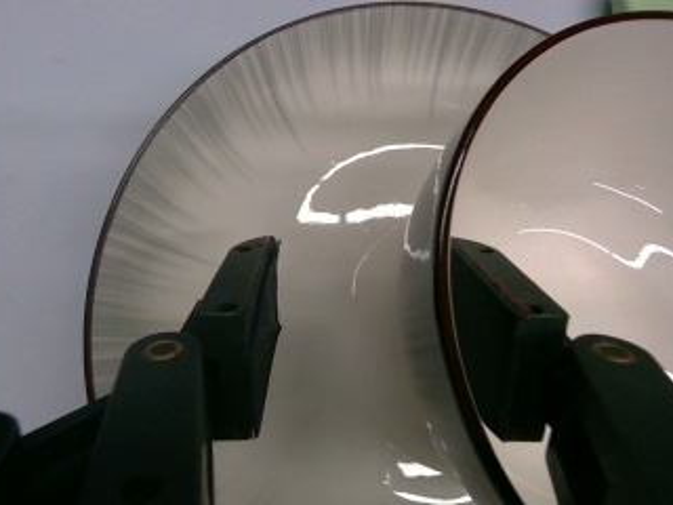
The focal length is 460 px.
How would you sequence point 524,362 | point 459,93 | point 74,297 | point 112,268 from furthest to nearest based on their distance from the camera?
1. point 459,93
2. point 74,297
3. point 112,268
4. point 524,362

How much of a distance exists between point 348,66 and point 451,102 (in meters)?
0.037

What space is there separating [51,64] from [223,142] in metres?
0.069

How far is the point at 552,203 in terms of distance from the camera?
0.469 ft

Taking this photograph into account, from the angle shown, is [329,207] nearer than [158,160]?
No

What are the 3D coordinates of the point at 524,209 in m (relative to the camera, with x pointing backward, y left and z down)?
(-0.144, -0.058, -0.013)

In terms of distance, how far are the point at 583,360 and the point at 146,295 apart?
0.100m

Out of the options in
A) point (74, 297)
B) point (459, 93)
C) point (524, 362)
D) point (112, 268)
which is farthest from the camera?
point (459, 93)

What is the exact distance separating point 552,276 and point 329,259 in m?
0.070

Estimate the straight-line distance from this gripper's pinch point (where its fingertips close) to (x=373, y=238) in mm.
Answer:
34

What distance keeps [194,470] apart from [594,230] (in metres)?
0.140

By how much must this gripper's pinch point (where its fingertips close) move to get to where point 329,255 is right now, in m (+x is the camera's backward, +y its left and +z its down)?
(-0.029, 0.008, -0.005)

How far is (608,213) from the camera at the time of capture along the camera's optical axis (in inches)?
5.62

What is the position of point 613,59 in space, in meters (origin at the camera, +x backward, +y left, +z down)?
(-0.103, -0.061, -0.043)

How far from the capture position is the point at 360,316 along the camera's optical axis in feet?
0.459

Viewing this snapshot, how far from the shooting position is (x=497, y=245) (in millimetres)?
144

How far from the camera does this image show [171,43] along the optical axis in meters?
0.153

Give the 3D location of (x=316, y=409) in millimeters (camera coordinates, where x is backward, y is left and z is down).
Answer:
(-133, 6, 46)

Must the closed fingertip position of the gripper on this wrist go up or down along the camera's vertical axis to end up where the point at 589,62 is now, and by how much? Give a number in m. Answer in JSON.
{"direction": "up", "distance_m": 0.048}

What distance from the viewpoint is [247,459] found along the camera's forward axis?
126mm

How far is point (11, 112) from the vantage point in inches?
5.45

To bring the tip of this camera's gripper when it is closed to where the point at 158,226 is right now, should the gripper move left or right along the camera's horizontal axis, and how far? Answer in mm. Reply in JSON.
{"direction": "left", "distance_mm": 53}

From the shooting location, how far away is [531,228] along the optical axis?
146mm

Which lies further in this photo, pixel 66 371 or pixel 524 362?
pixel 66 371

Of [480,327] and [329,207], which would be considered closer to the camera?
[480,327]

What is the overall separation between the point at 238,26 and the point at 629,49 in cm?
12.0

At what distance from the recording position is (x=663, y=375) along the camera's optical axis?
63mm
